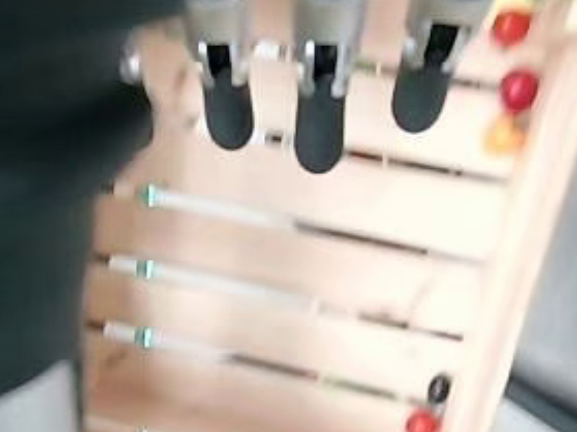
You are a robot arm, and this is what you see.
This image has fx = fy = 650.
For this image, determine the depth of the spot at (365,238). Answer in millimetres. About 529 mm from the camera.
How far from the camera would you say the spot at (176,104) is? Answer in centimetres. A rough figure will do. 53 cm.
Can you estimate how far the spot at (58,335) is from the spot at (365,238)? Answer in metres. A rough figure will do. approx 0.47 m
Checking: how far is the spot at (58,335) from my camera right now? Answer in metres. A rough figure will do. That's 0.07 m.
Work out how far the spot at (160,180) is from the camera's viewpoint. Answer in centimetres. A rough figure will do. About 54 cm.
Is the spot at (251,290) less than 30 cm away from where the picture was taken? no
